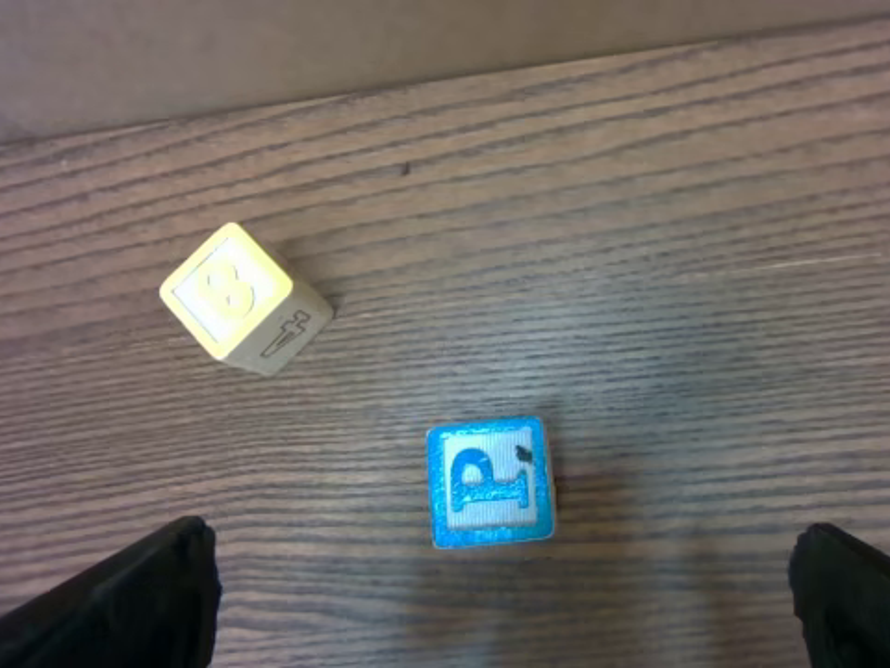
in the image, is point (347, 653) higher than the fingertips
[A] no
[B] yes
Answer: A
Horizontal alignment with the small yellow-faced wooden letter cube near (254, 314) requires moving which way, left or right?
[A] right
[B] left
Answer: B
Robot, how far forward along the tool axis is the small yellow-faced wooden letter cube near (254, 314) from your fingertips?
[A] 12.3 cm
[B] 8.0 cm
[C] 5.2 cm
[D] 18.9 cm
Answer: B
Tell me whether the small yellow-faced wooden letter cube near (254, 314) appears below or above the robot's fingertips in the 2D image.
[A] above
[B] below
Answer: A
